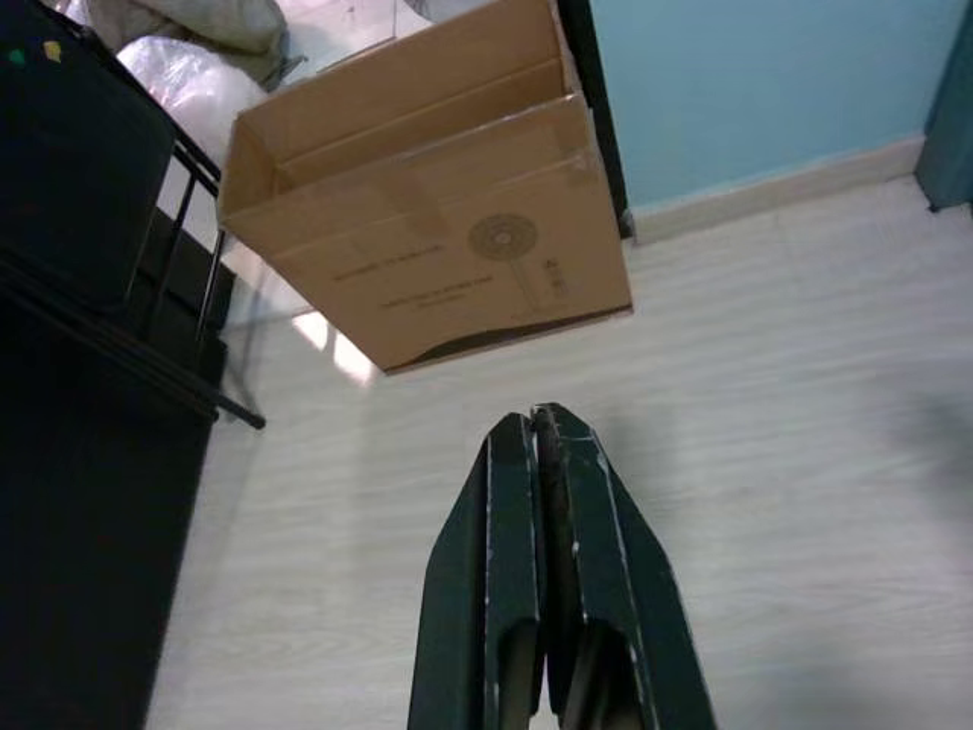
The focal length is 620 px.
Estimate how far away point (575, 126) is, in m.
0.634
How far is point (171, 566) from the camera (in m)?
1.016
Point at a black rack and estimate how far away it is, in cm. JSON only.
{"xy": [91, 306], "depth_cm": 83.7}
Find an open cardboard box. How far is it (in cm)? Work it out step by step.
Pixel: (443, 228)
Edge pixels: (238, 239), (598, 145)
Apparent span = √((598 − 238)² + (239 − 145)²) = 372 px
Actual span ≈ 44.5 cm
Depth = focal length × actual span ÷ apparent span = 620 × 44.5 ÷ 372 = 74.2 cm
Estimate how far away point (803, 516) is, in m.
0.769
